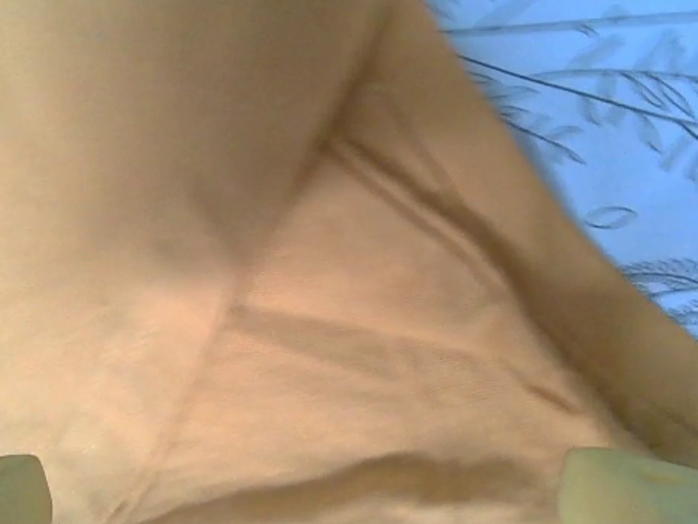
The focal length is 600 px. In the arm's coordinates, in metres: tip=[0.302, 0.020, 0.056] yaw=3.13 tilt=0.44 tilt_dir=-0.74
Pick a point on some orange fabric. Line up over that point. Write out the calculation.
Orange fabric: at (171, 217)
Spot straight below the gripper: (368, 377)
Error right in the image: about -0.048 m
Error up in the image: about 0.036 m
Image right, in the arm's axes = (cos(yaw), sin(yaw)) = (cos(3.13), sin(3.13)) = (-1.000, 0.012)
Image up, in the arm's axes = (-sin(yaw), cos(yaw)) = (-0.012, -1.000)
Move = error right * image right + error up * image up = -0.048 * (-1.000, 0.012) + 0.036 * (-0.012, -1.000) = (0.048, -0.037) m
Target = tip + move = (0.302, 0.020) + (0.048, -0.037) = (0.350, -0.017) m
Distance to move = sqrt(0.048^2 + (-0.037)^2) = 0.061 m
Lined up to begin with (within 0.02 m)? 0.061 >= 0.02, so no
